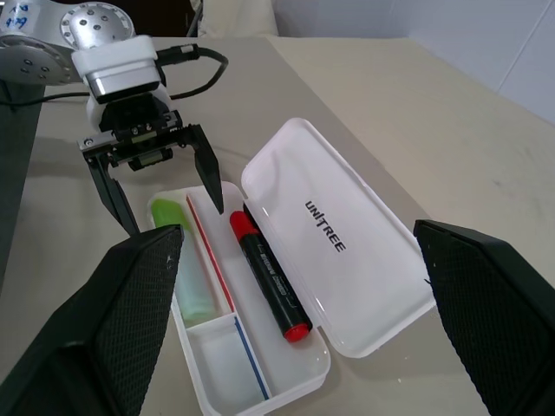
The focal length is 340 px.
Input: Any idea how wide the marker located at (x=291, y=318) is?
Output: About 20 mm
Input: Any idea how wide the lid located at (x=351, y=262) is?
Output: About 92 mm
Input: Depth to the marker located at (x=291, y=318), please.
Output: About 240 mm
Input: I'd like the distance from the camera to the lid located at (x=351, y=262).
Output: About 245 mm
